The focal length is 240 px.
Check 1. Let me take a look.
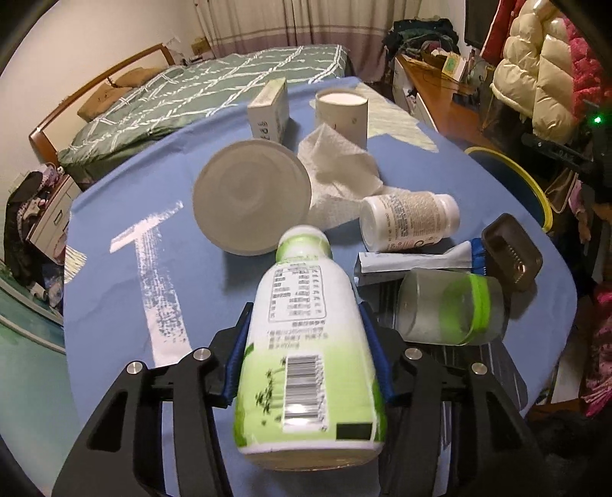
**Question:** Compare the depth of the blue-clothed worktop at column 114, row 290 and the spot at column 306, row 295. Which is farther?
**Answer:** the blue-clothed worktop at column 114, row 290

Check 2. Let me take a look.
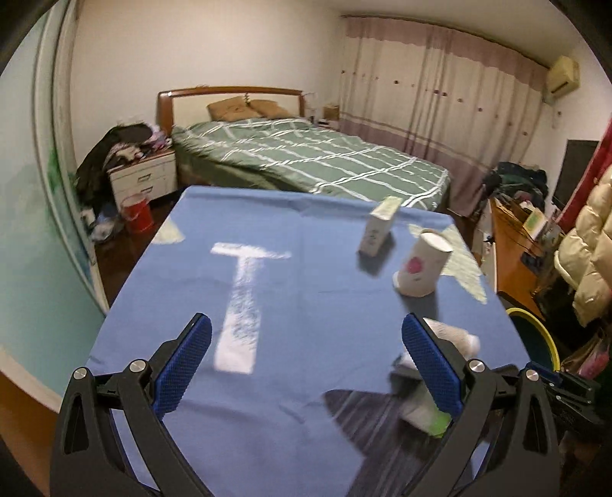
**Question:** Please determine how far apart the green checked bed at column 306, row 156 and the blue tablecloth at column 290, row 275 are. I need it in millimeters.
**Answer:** ~1274 millimeters

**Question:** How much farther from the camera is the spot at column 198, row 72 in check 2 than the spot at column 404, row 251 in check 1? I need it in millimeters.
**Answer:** 1448 millimeters

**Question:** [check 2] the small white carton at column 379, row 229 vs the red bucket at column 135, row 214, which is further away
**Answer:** the red bucket

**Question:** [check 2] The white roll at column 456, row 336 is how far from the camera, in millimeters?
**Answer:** ~205 millimeters

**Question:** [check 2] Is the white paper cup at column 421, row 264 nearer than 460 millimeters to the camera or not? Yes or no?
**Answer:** yes

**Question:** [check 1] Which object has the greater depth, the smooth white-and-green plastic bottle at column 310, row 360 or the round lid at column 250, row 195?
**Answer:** the round lid

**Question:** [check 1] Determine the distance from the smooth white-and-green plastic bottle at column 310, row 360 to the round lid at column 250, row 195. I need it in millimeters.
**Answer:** ~132 millimeters

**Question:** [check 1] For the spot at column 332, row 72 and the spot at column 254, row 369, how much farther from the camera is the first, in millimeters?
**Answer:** ~943 millimeters

